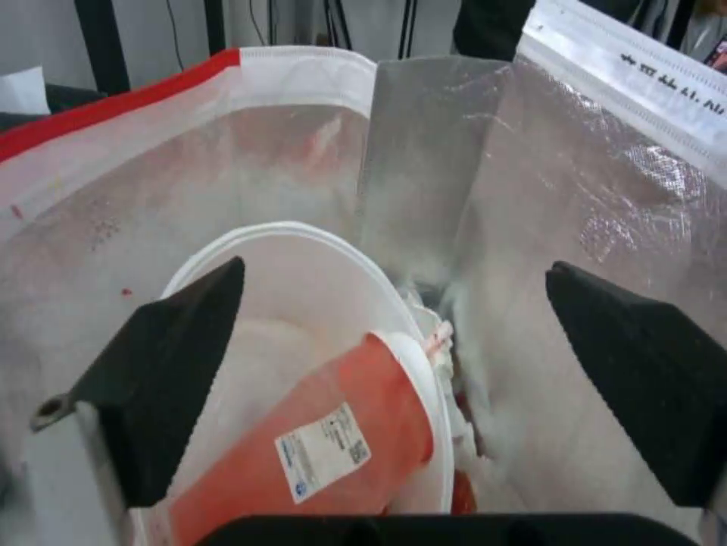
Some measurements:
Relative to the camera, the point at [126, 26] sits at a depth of 28.3 inches.
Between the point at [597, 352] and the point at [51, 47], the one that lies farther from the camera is the point at [51, 47].
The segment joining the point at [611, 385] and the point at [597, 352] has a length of 0.3 inches.
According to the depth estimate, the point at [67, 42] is 25.8 inches from the camera.
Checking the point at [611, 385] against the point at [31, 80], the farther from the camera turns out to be the point at [31, 80].
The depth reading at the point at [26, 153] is 6.4 inches.
